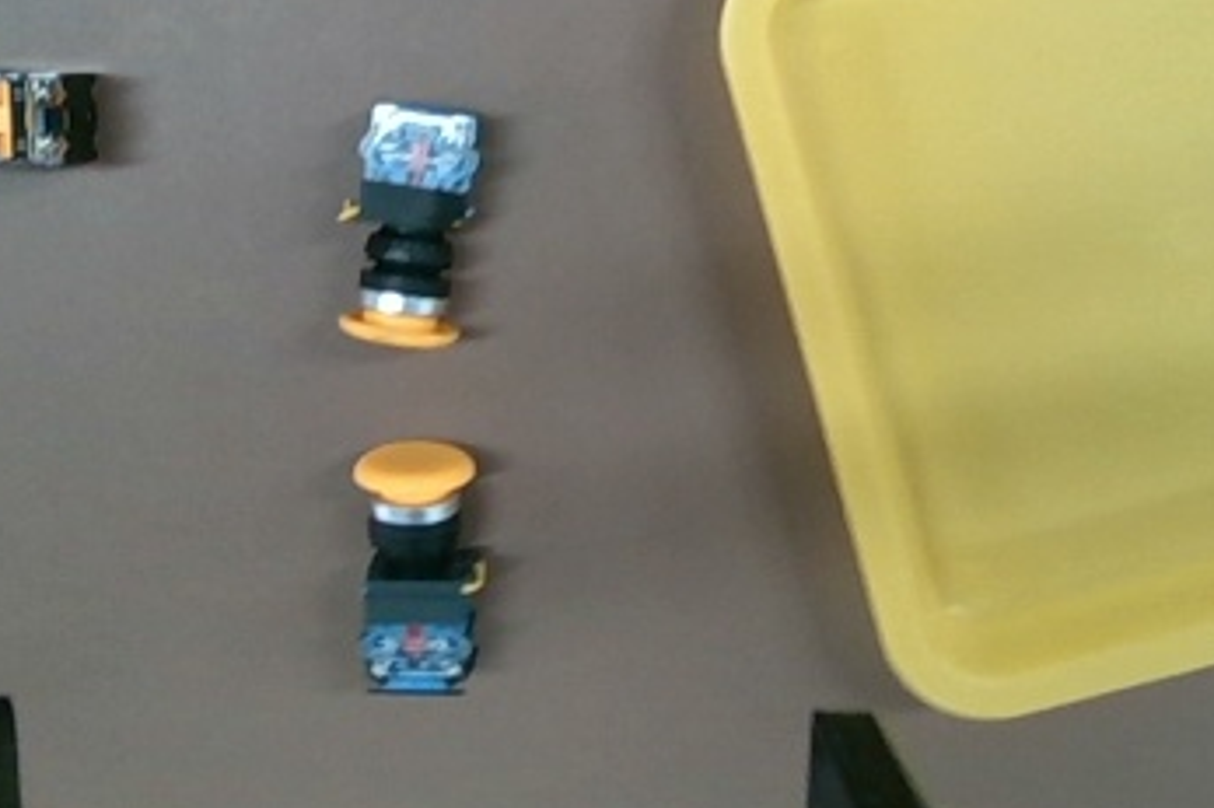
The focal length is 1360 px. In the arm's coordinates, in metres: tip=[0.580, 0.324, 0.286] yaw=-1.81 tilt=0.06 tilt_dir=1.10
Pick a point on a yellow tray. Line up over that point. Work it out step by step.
Yellow tray: pixel (1208, 204)
Going straight down, the gripper lands at: (525, 334)
Error right in the picture ≈ 0.223 m
Error up in the picture ≈ 0.043 m
Picture right, in the arm's axes = (cos(yaw), sin(yaw)) = (cos(-1.81), sin(-1.81)) = (-0.237, -0.972)
Picture up, in the arm's axes = (-sin(yaw), cos(yaw)) = (0.972, -0.237)
Move = error right × picture right + error up × picture up = 0.223 × (-0.237, -0.972) + 0.043 × (0.972, -0.237) = (-0.011, -0.227) m
New position = tip + move = (0.580, 0.324) + (-0.011, -0.227) = (0.569, 0.097) m
Distance to move = √((-0.011)² + (-0.227)²) = 0.227 m
Lined up before the move (within 0.02 m)? 0.227 ≥ 0.02, so no
